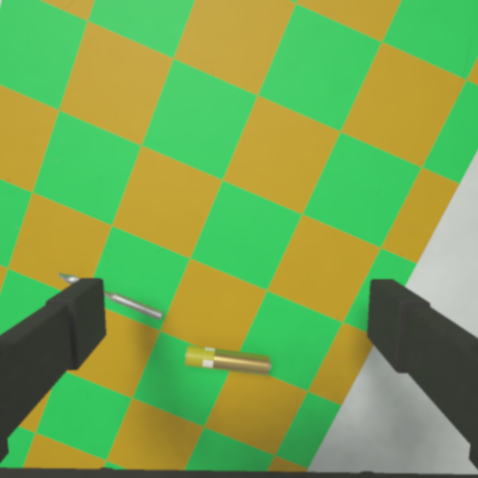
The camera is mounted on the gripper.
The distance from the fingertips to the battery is 5.6 cm.
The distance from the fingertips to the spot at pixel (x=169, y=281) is 5.9 cm.
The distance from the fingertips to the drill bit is 7.4 cm.
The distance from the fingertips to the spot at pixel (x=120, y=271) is 7.7 cm.
